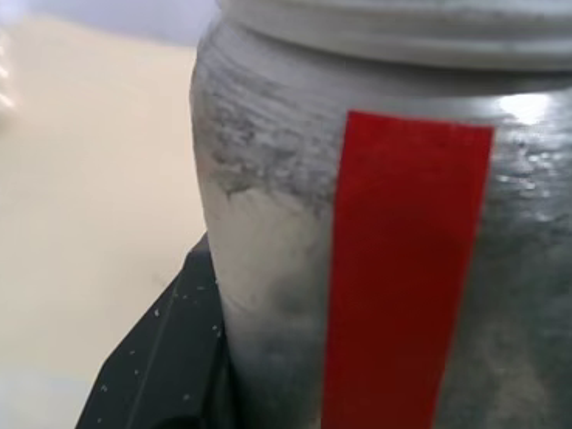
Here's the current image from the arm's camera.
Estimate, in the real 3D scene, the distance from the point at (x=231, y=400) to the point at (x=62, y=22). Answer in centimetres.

Just about 85.6 cm.

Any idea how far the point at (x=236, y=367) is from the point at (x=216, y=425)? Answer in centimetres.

0.6 cm or so.

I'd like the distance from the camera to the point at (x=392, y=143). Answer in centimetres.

It's 5.4 cm away.

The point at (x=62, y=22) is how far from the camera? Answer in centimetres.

Looks like 82.5 cm.

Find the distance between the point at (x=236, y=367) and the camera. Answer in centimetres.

Estimated at 6.5 cm.

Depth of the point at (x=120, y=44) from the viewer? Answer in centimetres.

Looks like 77.8 cm.

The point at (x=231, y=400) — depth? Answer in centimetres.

I'd say 6.7 cm.

